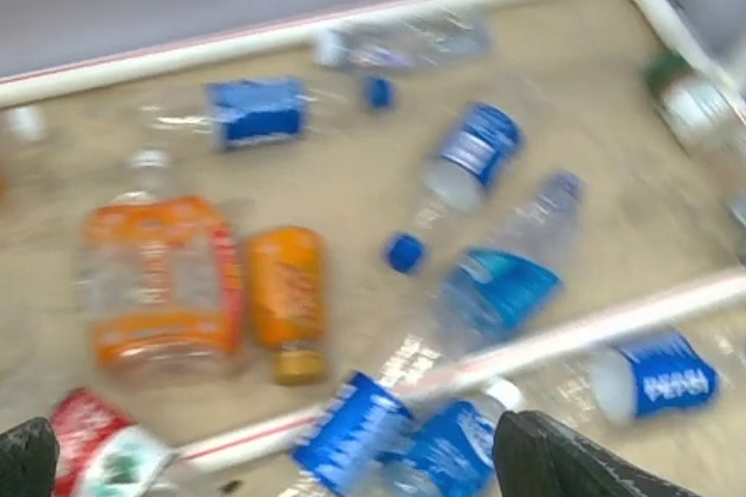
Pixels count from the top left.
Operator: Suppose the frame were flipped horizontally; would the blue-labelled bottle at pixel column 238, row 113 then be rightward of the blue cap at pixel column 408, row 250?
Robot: yes
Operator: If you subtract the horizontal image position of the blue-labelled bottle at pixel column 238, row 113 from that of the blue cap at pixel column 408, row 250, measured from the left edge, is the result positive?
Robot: yes
